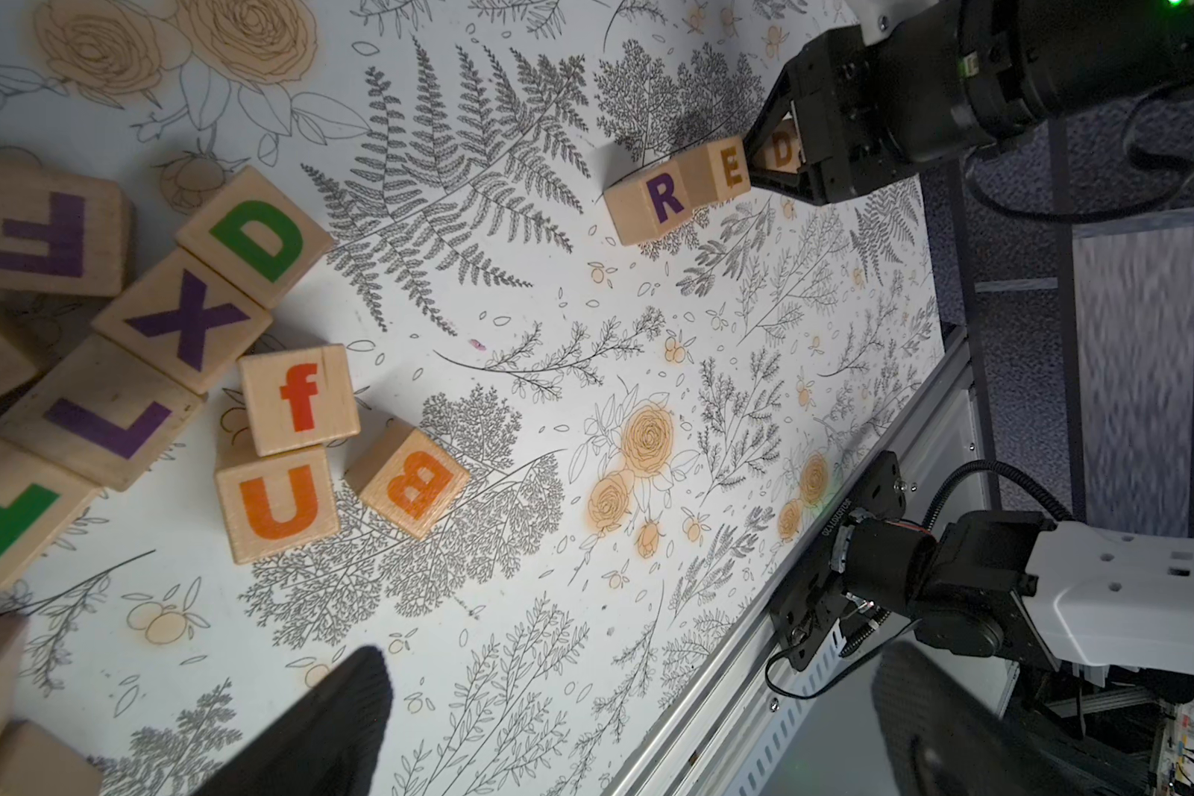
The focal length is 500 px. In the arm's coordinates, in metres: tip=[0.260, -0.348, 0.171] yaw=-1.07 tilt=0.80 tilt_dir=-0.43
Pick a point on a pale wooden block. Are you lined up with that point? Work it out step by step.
Pale wooden block: pixel (249, 232)
Spot straight below the gripper: (421, 519)
Offset right in the image ≈ -0.050 m
Offset up in the image ≈ 0.091 m
Image right, in the arm's axes = (cos(yaw), sin(yaw)) = (cos(-1.07), sin(-1.07)) = (0.480, -0.877)
Image up, in the arm's axes = (-sin(yaw), cos(yaw)) = (0.877, 0.480)
Move = offset right × image right + offset up × image up = -0.050 × (0.480, -0.877) + 0.091 × (0.877, 0.480) = (0.056, 0.088) m
Target = tip + move = (0.260, -0.348) + (0.056, 0.088) = (0.316, -0.260) m
Length of the move = √(0.056² + 0.088²) = 0.104 m
Lined up (within 0.02 m)? 0.104 ≥ 0.02, so no
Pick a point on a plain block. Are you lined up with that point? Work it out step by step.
Plain block: pixel (184, 319)
Spot straight below the gripper: (421, 519)
Offset right in the image ≈ -0.065 m
Offset up in the image ≈ 0.066 m
Image right, in the arm's axes = (cos(yaw), sin(yaw)) = (cos(-1.07), sin(-1.07)) = (0.480, -0.877)
Image up, in the arm's axes = (-sin(yaw), cos(yaw)) = (0.877, 0.480)
Move = offset right × image right + offset up × image up = -0.065 × (0.480, -0.877) + 0.066 × (0.877, 0.480) = (0.027, 0.089) m
Target = tip + move = (0.260, -0.348) + (0.027, 0.089) = (0.287, -0.259) m
Length of the move = √(0.027² + 0.089²) = 0.093 m
Lined up (within 0.02 m)? 0.093 ≥ 0.02, so no
